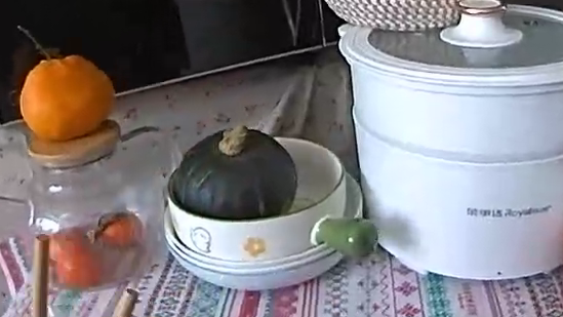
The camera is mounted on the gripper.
Grasp planning: width of the dark squash near [239, 172]?
A. 0.049 m B. 0.197 m C. 0.098 m
C
What's nearer the camera in this picture, the dark squash near [239, 172] or the white pot near [473, 117]?
A. the dark squash B. the white pot
B
